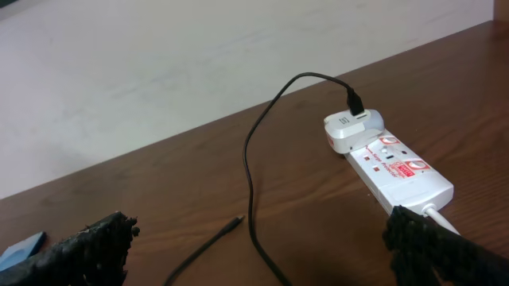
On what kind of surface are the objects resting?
They are resting on a brown, wood-like tabletop.

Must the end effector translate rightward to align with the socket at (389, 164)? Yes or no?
yes

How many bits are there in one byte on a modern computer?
Eight bits

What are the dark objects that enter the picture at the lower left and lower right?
The gripper's fingers

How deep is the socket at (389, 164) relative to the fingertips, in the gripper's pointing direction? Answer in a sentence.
The approach-axis offset between the TCP and the socket at (389, 164) is 180 mm.

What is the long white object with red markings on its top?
It is a power strip.

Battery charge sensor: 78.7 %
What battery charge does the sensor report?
78.7 %

